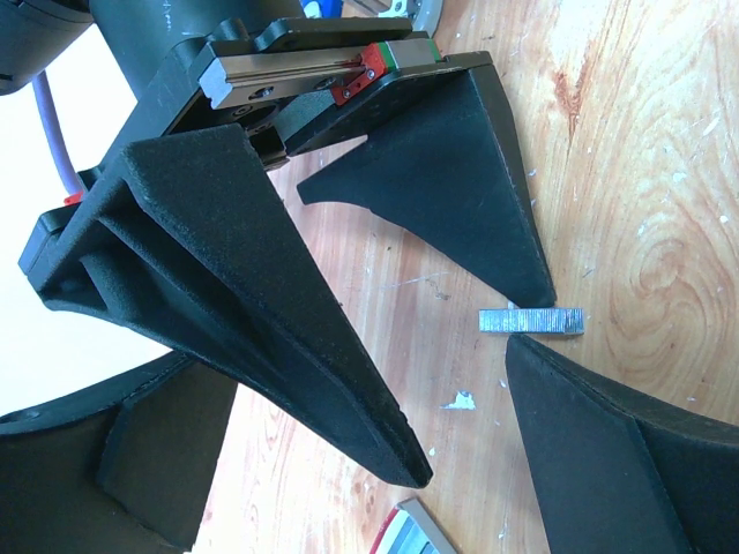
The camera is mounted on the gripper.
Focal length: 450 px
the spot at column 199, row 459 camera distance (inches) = 4.4
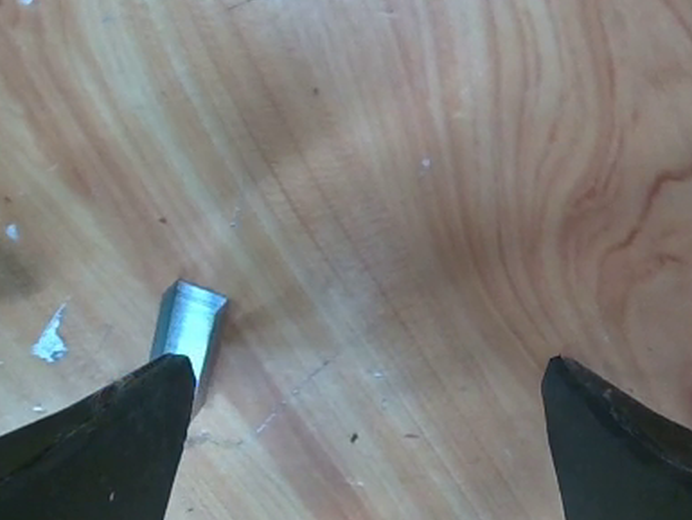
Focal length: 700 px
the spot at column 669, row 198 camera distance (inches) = 5.1
